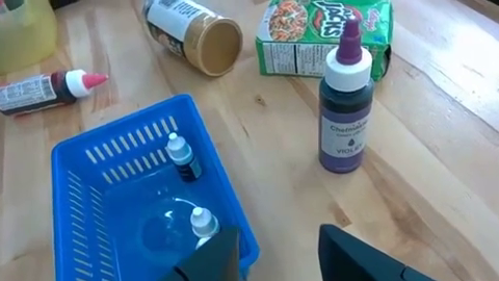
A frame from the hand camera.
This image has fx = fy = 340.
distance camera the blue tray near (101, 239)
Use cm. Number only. 25.2
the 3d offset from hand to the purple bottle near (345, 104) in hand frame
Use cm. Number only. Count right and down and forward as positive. (4.7, -2.8, 12.0)
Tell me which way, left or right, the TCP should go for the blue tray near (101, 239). left
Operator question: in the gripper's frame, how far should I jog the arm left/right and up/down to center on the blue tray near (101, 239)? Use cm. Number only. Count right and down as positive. (-12.5, 7.1)
